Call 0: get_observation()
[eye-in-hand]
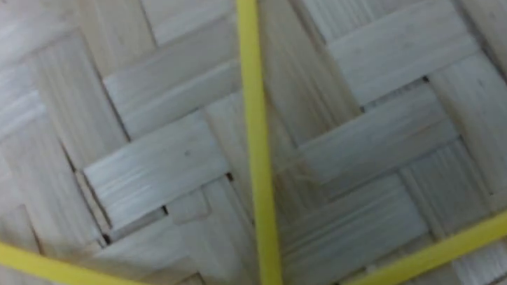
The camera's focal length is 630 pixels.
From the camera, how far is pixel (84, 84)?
5.1 in
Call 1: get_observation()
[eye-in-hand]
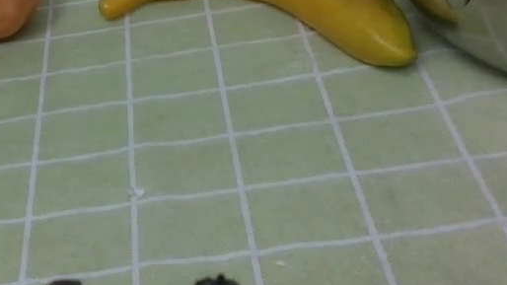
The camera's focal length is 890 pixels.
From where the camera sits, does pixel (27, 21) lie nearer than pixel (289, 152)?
no
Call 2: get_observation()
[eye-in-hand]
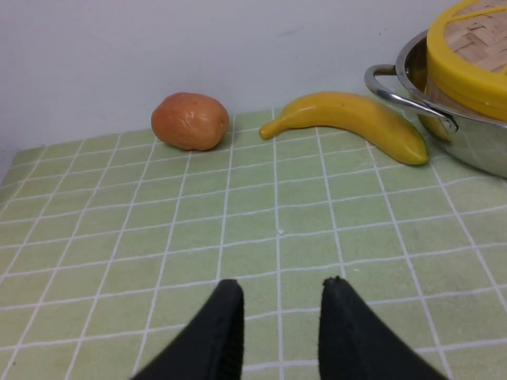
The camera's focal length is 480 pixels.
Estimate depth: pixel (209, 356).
3.1 in
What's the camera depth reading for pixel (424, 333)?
11.2 in
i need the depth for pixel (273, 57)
21.4 in
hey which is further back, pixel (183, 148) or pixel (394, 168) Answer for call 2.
pixel (183, 148)
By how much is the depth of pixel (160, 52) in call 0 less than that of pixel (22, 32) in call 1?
14.8 in
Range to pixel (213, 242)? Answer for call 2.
15.4 in
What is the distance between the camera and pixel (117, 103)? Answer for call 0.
5.1 in
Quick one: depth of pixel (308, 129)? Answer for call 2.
20.4 in
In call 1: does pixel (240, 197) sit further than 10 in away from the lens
yes
